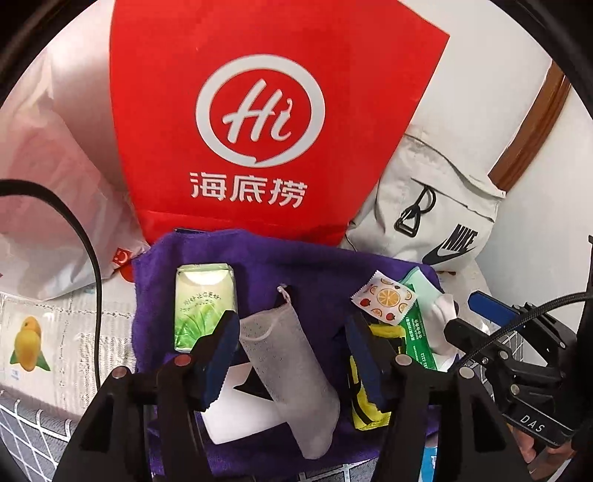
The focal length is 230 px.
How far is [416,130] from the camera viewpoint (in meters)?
0.20

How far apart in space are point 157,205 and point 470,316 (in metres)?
0.48

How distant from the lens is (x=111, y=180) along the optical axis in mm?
167

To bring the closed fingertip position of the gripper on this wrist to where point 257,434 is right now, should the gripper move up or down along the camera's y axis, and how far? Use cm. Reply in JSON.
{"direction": "down", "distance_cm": 9.9}

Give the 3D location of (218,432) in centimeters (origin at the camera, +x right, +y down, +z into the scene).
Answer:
(-4.7, 11.0, 10.7)

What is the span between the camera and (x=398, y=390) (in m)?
0.06

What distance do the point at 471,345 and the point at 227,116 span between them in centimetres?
21.9

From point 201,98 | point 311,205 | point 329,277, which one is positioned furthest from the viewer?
point 329,277

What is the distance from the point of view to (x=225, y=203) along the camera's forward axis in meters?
0.19

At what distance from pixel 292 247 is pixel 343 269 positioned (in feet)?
0.22

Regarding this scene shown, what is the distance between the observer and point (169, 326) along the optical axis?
161 millimetres

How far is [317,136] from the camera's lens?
147 mm

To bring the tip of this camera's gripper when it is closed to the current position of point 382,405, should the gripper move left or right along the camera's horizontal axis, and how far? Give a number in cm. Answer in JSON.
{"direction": "right", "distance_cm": 3.1}

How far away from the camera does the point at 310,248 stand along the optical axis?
0.24 meters

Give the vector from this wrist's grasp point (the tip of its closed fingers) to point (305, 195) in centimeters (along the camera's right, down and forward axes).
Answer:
(1.2, -8.9, 6.2)

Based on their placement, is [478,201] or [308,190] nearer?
[308,190]

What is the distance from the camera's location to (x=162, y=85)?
96 millimetres

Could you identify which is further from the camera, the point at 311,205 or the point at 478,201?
the point at 478,201

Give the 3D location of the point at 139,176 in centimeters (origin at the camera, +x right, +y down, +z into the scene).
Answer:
(-12.9, -6.8, 15.2)

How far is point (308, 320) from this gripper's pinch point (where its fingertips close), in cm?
9.7

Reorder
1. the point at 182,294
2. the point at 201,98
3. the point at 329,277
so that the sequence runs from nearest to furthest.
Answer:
the point at 201,98 < the point at 182,294 < the point at 329,277

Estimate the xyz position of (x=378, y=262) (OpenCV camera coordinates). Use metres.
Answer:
(0.103, 0.006, 0.262)

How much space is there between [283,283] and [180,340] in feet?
0.39

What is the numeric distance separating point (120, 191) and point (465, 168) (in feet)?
1.44

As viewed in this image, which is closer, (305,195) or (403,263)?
(305,195)

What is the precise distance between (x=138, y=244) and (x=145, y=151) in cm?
11.9

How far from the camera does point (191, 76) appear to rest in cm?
9.7
